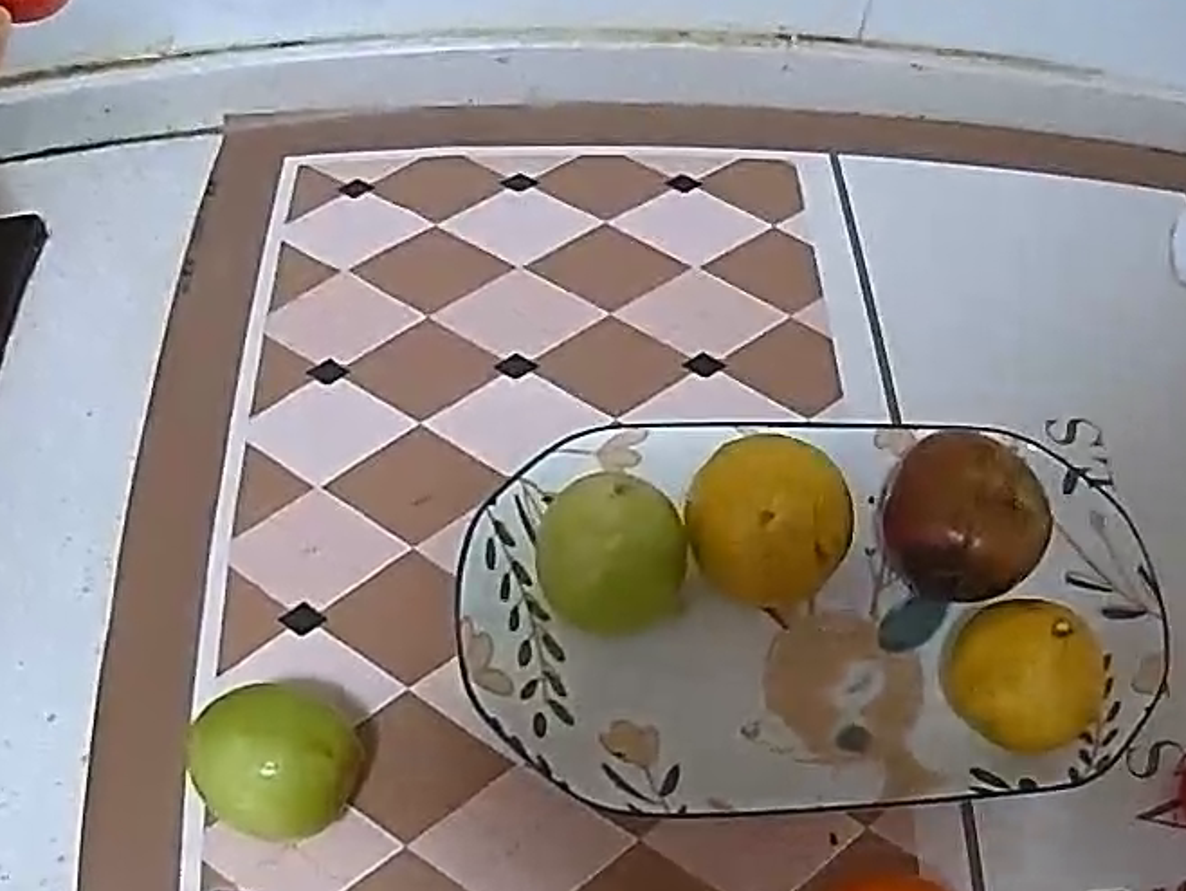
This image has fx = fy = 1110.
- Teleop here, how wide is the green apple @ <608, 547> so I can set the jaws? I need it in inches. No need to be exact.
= 2
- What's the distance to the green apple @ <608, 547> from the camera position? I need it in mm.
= 372
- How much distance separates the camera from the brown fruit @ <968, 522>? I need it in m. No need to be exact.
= 0.39
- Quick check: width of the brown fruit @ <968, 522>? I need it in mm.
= 63
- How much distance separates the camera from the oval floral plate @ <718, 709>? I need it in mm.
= 407
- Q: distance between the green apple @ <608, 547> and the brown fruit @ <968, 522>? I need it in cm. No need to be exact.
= 13
